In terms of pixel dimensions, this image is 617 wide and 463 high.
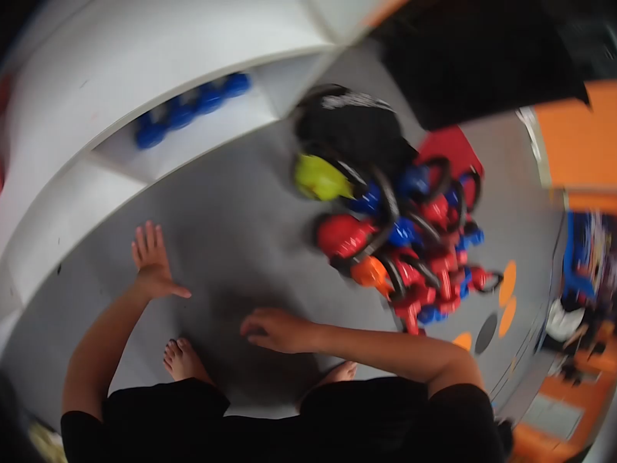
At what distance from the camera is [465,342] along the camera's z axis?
90.0 cm

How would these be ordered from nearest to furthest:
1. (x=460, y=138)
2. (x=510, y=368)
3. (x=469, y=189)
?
(x=469, y=189)
(x=460, y=138)
(x=510, y=368)

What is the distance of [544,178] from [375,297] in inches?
88.96

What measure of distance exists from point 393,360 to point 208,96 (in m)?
0.618

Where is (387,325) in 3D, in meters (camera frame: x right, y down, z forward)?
(0.256, 0.312, 0.713)

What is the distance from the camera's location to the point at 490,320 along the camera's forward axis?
41.64 inches

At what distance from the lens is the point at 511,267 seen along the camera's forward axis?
3.677 ft

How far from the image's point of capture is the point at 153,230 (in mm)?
454

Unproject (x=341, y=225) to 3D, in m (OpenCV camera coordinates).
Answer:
(0.076, -0.014, 0.542)

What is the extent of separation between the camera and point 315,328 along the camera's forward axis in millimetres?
347

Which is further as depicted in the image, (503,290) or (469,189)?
(503,290)

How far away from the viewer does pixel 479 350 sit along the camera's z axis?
1.058 meters

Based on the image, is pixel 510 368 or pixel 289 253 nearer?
pixel 289 253

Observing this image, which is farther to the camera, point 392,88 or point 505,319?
point 505,319

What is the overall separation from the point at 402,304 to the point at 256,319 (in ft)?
1.765

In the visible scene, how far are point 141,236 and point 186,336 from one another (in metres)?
0.266

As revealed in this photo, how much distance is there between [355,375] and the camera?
66.4cm

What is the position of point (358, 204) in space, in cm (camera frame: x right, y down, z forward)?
(12.3, -6.8, 58.0)

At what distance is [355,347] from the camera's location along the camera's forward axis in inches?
12.59

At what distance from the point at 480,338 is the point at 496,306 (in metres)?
0.225

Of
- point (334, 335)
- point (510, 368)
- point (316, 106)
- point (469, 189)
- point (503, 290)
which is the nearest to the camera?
point (334, 335)

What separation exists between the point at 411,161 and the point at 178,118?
2.134 ft

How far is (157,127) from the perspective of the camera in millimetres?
402
